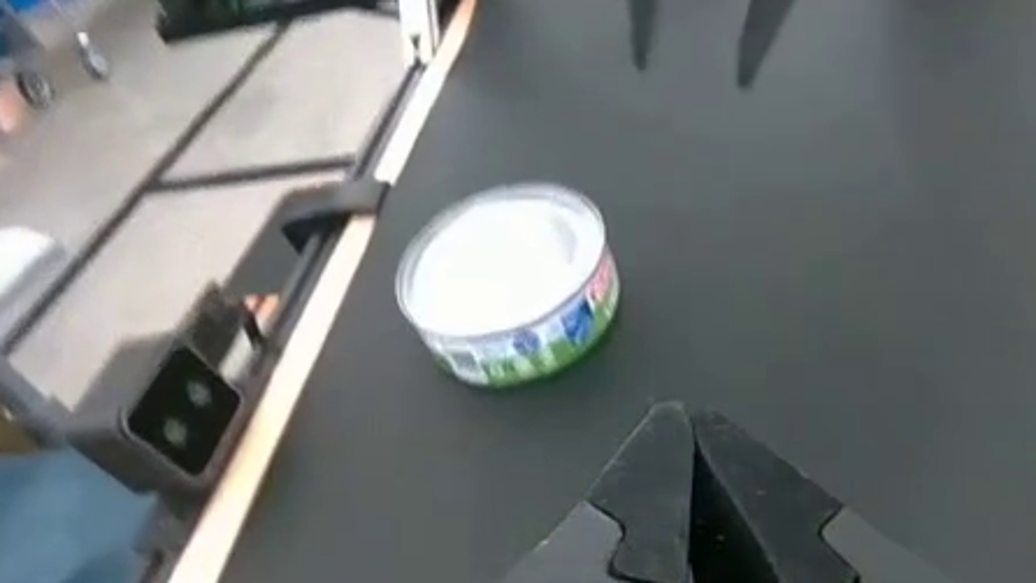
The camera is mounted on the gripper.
In camera coordinates, the green-labelled tin has a depth of 11.3 in.
The green-labelled tin is roughly 3.2 in across.
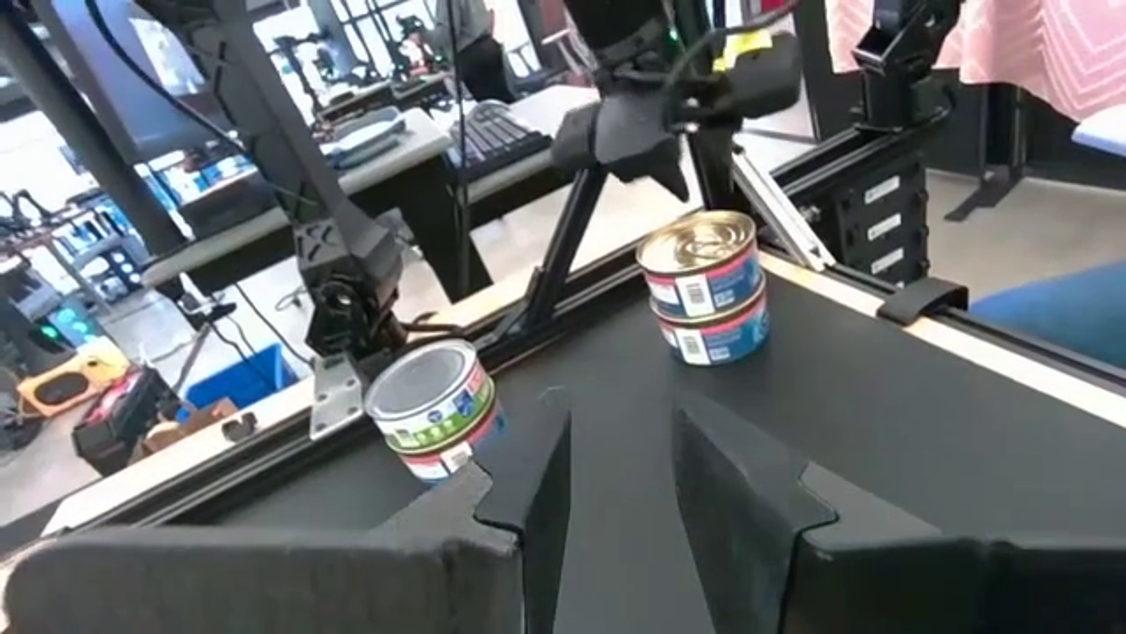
In camera coordinates, the tin located at column 697, row 256 has a depth of 15.5 in.
The tin located at column 697, row 256 is roughly 3.1 in across.
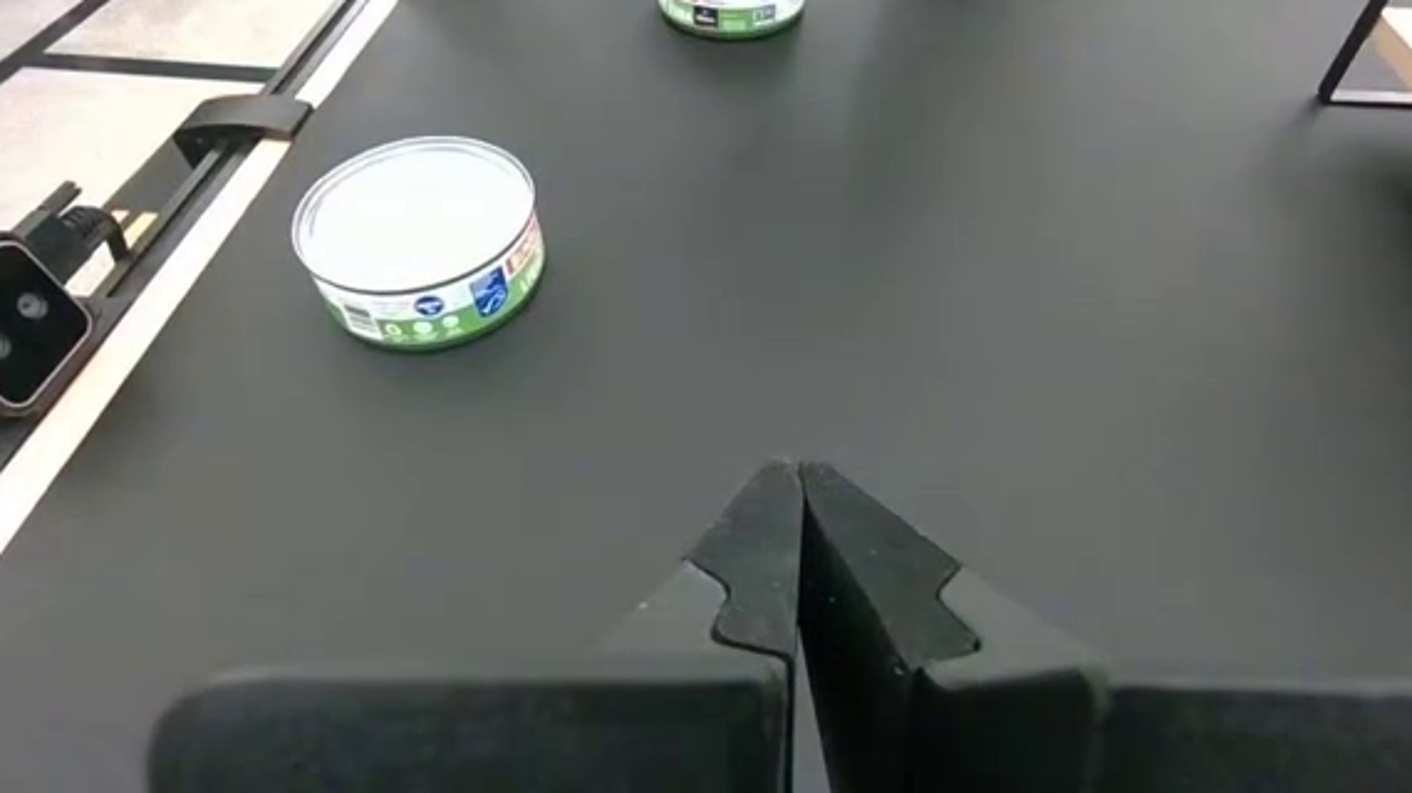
In camera coordinates, the green-labelled tin located at column 414, row 224 has a depth of 11.2 in.
